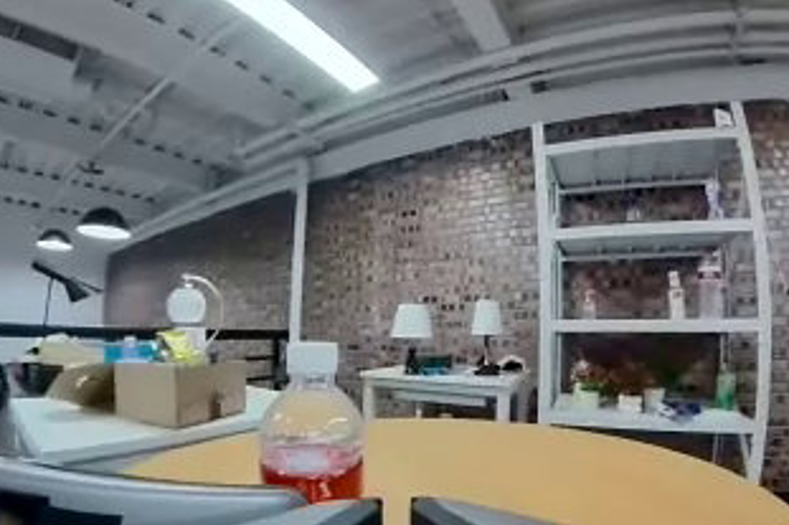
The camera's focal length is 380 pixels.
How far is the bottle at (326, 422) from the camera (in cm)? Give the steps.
Actual span ≈ 5.8 cm
Endpoints: (262, 422), (361, 422)
Span in pixels = 361 - 262 = 99 px
Distance = focal length × actual span / span in pixels = 380 × 5.8 / 99 = 22.3 cm
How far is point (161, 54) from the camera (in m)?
2.090
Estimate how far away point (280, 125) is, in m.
3.080
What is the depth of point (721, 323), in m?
1.272
